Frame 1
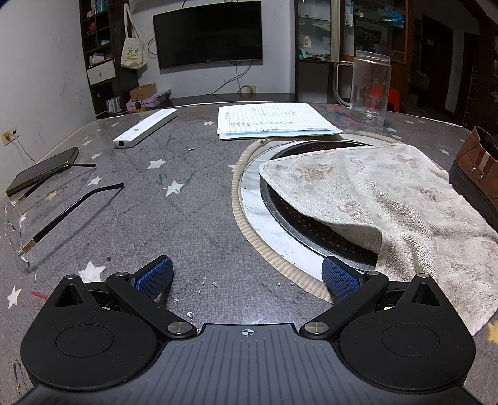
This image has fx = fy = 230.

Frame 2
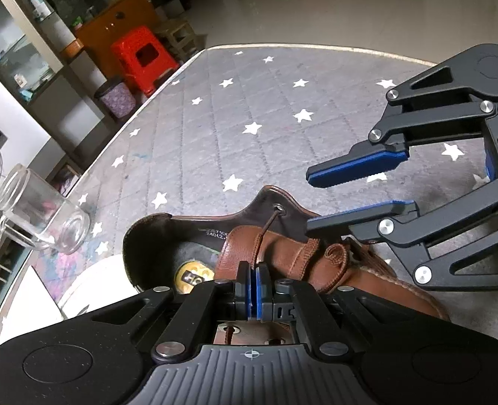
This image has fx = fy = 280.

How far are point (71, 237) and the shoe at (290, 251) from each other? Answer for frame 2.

roughly 33.6 cm

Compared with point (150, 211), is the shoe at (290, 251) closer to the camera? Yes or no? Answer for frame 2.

Yes

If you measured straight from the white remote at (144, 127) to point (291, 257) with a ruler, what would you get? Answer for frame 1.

The distance is about 32.6 cm.

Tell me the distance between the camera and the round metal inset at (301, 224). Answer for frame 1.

Estimated at 18.8 cm.

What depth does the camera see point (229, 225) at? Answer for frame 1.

That's 18.4 cm.

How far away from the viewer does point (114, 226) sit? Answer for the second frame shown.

The depth is 33.9 cm.

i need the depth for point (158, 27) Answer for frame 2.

200.5 cm or so.

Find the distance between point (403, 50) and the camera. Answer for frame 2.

140.9 cm, roughly.

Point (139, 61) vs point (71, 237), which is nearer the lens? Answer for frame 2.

Point (71, 237) is nearer the lens.

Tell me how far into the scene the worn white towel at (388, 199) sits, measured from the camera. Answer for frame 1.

Its depth is about 19.2 cm.

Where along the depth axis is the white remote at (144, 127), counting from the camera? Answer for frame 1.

Around 35.2 cm.

